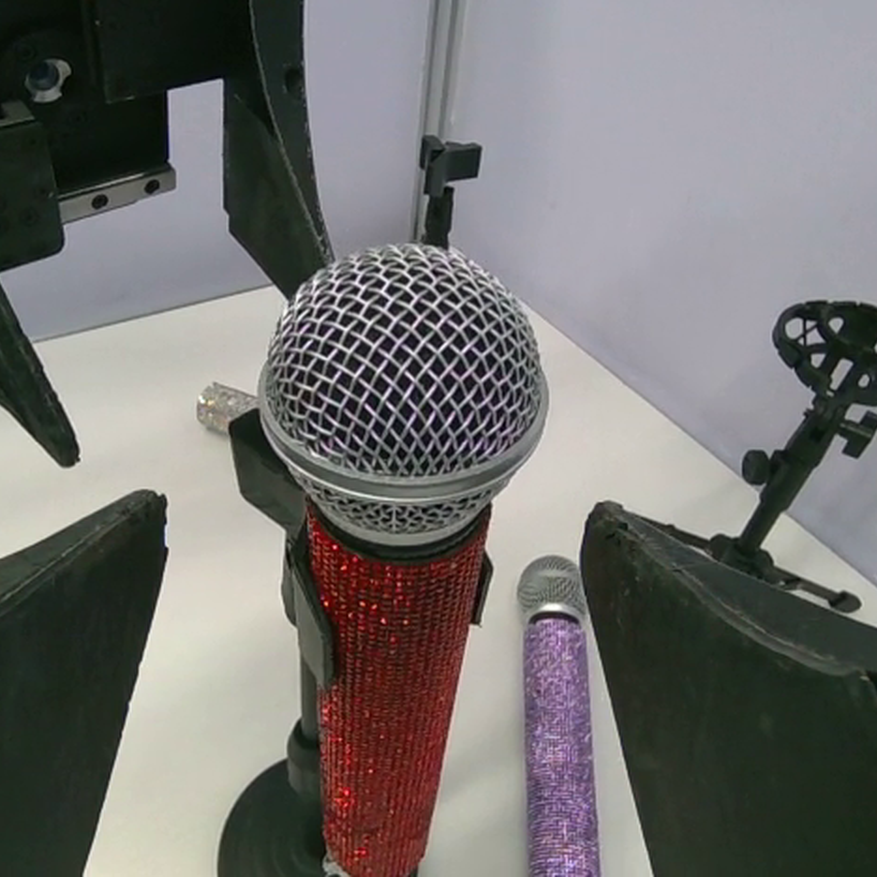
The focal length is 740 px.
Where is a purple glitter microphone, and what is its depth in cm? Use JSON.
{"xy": [561, 793], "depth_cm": 40.5}
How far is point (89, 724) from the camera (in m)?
0.11
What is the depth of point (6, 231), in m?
0.23
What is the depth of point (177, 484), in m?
0.61
